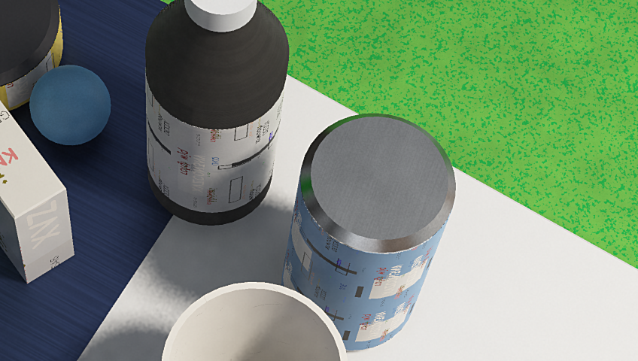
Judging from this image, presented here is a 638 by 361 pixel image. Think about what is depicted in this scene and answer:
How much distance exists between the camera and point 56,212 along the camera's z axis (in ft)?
2.240

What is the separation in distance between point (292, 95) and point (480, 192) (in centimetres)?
11.0

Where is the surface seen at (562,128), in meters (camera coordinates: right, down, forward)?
(0.274, -0.059, 1.699)

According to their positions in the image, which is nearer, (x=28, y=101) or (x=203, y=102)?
(x=203, y=102)

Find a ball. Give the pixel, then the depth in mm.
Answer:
(70, 104), 729 mm

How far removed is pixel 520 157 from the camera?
1677 mm

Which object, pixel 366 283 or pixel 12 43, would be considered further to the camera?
pixel 12 43

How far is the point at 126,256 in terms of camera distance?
2.417ft

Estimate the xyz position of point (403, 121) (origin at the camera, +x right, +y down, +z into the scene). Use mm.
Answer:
(36, -25, 646)

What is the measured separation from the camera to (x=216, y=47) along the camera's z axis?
0.630 m

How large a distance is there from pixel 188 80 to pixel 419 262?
125 millimetres

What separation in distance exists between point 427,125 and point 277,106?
101.8 centimetres

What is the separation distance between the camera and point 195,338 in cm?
66.0

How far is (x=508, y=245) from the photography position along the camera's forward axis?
75.9cm

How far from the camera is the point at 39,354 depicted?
71.0cm

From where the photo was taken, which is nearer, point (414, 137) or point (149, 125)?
point (414, 137)

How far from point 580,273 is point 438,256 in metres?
0.072

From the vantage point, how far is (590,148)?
169.0 centimetres
